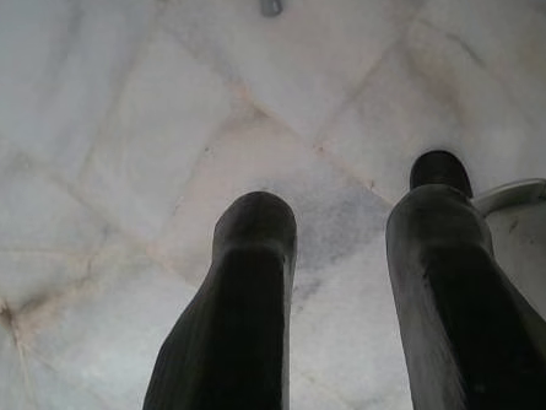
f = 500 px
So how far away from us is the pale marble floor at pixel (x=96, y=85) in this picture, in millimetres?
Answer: The camera is 640 millimetres from the pale marble floor at pixel (x=96, y=85).
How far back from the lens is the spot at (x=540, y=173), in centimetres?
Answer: The spot at (x=540, y=173) sits about 54.4 centimetres away.
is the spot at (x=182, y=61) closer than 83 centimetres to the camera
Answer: yep
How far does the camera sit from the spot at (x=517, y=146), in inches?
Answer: Its depth is about 21.5 inches.
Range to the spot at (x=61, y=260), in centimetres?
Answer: Depth: 68.1 centimetres.
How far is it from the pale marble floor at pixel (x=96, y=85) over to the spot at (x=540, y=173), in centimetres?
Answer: About 53.9 centimetres apart.
